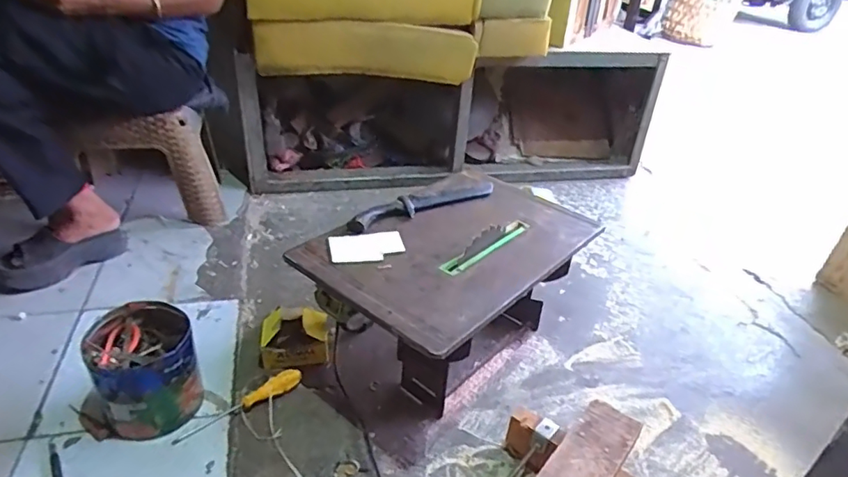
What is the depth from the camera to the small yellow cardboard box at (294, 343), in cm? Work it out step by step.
Edge pixels: (260, 339), (328, 339)
Actual span across the view ≈ 12.7 cm
Span in pixels = 328 − 260 = 68 px
Focal length ≈ 550 px
Depth = focal length × actual span / span in pixels = 550 × 12.7 / 68 = 102.7 cm
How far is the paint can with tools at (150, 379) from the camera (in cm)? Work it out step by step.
Edge pixels: (127, 303), (169, 433)
Actual span across the view ≈ 21.5 cm
Span in pixels = √((169 − 127)² + (433 − 303)²) = 137 px
Depth = focal length × actual span / span in pixels = 550 × 21.5 / 137 = 86.3 cm
